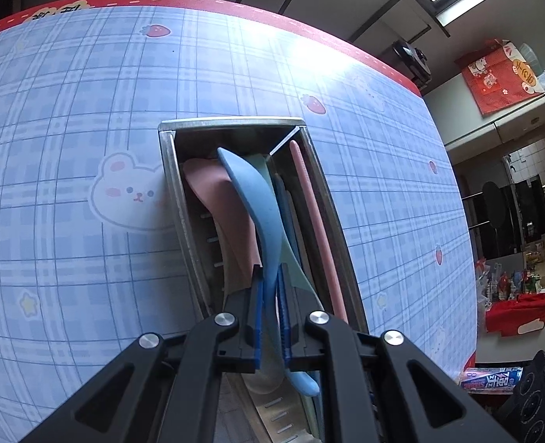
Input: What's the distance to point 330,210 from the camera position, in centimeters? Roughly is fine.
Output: 15 cm
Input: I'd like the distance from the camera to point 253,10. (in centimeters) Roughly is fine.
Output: 23 cm
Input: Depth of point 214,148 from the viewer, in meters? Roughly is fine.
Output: 0.14 m
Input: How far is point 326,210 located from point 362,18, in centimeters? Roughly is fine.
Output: 134 cm
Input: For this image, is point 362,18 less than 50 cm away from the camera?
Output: No
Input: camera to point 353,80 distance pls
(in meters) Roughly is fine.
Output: 0.29 m
